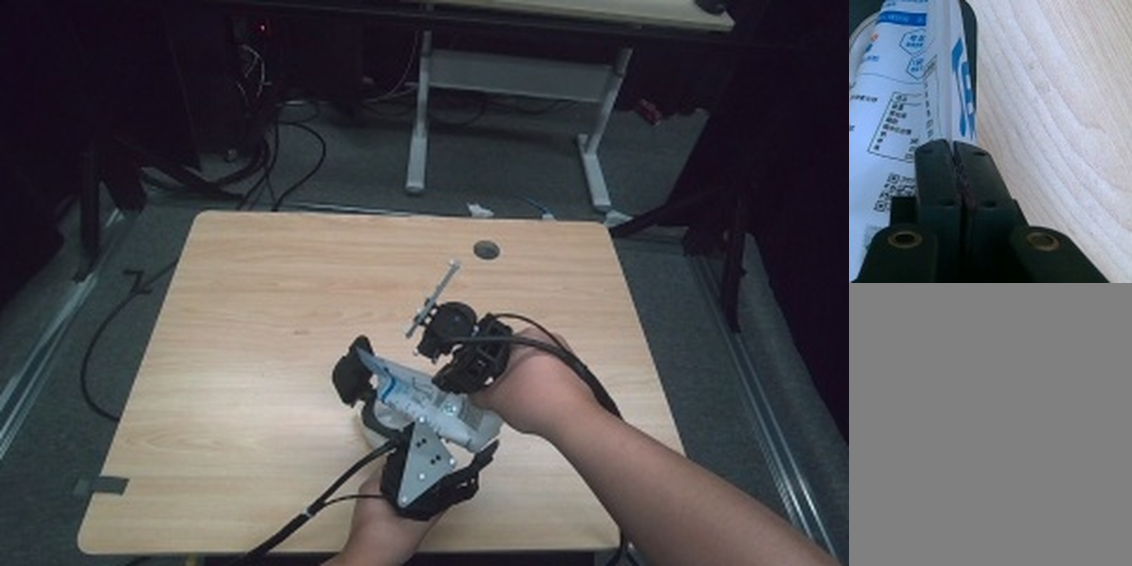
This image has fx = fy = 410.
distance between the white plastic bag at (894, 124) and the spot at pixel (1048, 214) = 18 cm
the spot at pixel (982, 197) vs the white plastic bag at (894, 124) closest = The spot at pixel (982, 197)
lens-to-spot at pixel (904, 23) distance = 16 cm
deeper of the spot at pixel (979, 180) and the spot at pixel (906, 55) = The spot at pixel (906, 55)
